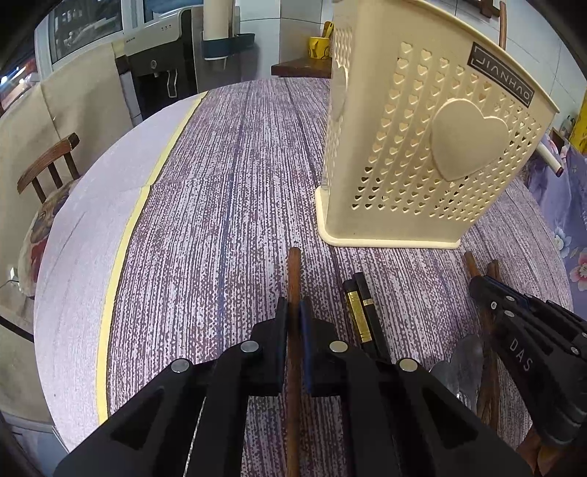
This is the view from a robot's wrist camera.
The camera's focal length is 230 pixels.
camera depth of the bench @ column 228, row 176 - 7.4 inches
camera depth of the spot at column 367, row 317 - 4.8 inches
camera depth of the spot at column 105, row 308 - 4.5 inches
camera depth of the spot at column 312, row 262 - 5.8 inches
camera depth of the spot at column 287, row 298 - 5.2 inches
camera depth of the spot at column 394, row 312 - 5.0 inches
